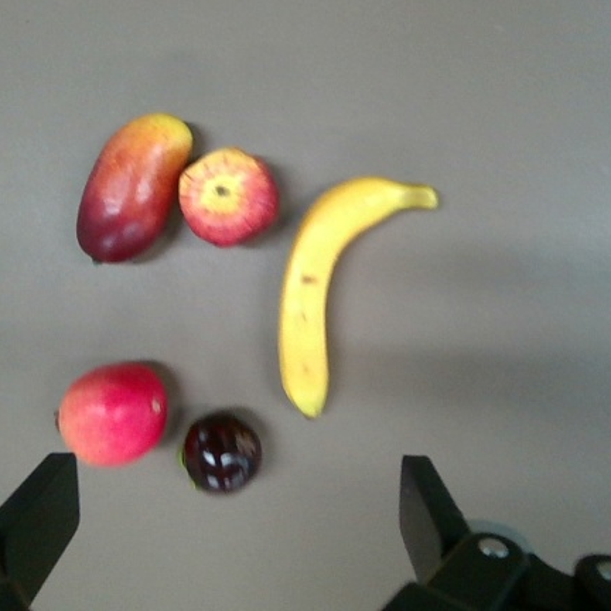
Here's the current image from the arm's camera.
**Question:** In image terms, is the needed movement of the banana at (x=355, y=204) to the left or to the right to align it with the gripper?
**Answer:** Left

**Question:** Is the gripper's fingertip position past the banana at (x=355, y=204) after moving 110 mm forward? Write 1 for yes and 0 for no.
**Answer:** 0

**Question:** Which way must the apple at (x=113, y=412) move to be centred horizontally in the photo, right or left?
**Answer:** Right

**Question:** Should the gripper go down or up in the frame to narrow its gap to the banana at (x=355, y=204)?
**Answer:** Up

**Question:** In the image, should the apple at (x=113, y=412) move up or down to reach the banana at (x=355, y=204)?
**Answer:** Up

